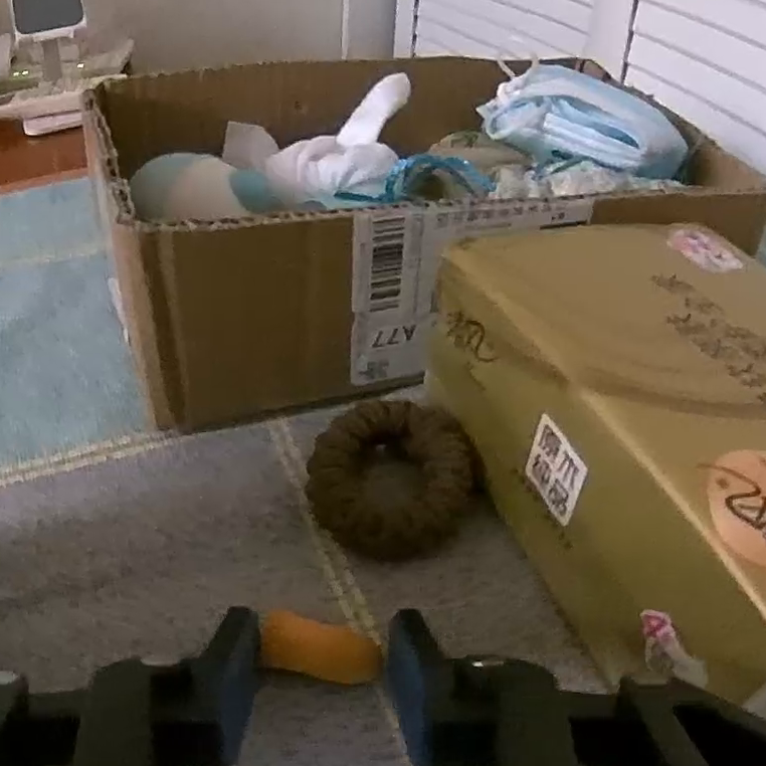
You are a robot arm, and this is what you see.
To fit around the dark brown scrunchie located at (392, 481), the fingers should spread 4.6cm.
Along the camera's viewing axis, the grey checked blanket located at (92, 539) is 19.0cm out.
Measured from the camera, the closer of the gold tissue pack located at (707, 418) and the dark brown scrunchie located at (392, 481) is the gold tissue pack.
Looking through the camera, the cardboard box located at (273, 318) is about 19.7cm away.
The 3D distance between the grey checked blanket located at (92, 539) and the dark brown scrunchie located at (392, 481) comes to 8.0cm.
